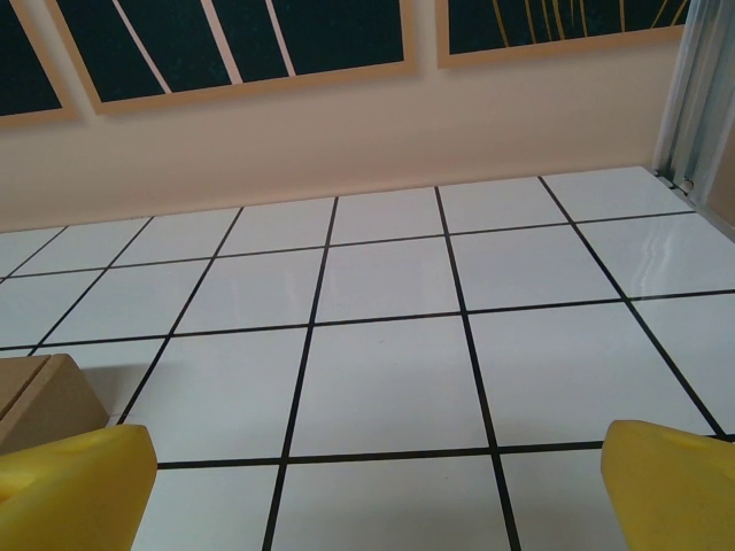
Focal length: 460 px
Input: Range to the paper box near <40, 398>?
Output: Estimated at 20.7 centimetres.
Input: what depth is pixel <440, 440> at
Output: Roughly 21.7 centimetres.
Input: Assess if pixel <187, 532> is at a larger distance from the camera than pixel <507, 175>.
Output: No
Input: What depth would a depth sensor at the camera report for pixel <179, 225>?
Output: I'd say 45.4 centimetres.
Input: Which is farther away in this picture, pixel <623, 449> or pixel <474, 116>?
Output: The farther one is pixel <474, 116>.
Input: What is the Euclidean distance between pixel <187, 532> and the paper box near <40, 398>?
Output: My estimate is 9.2 centimetres.
Input: Please tell me the depth of pixel <463, 295> as seen from the camera.
Output: Close to 30.5 centimetres.
